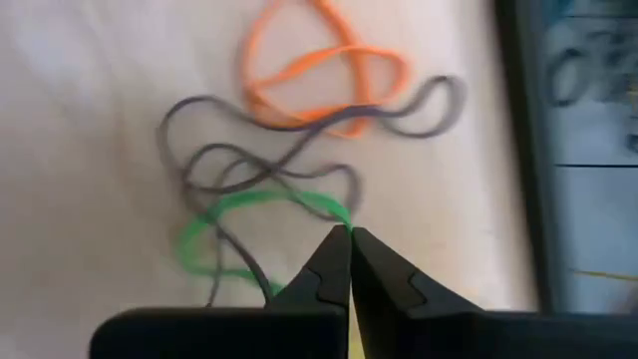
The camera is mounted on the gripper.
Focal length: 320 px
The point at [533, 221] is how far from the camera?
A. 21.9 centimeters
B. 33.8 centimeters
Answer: A
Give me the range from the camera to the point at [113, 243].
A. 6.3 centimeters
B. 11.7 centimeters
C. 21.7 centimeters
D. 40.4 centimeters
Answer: B
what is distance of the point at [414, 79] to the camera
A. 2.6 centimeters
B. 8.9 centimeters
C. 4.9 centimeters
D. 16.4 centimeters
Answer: D
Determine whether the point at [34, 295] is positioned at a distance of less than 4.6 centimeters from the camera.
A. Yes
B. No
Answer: B
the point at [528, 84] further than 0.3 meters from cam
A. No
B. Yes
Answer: A
